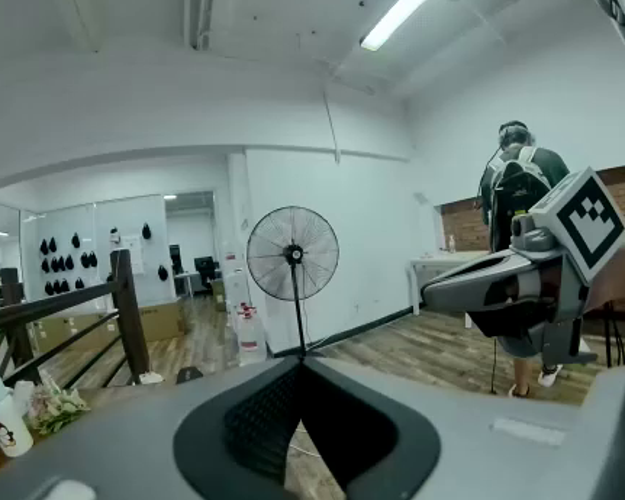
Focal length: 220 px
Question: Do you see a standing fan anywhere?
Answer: yes

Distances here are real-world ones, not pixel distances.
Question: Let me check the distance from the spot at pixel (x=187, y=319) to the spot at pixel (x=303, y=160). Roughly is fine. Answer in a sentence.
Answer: The actual distance between the spot at pixel (x=187, y=319) and the spot at pixel (x=303, y=160) is close to 361 cm.

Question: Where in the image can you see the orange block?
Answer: This photo doesn't show any orange block.

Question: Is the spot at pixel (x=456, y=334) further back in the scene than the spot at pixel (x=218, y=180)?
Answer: no

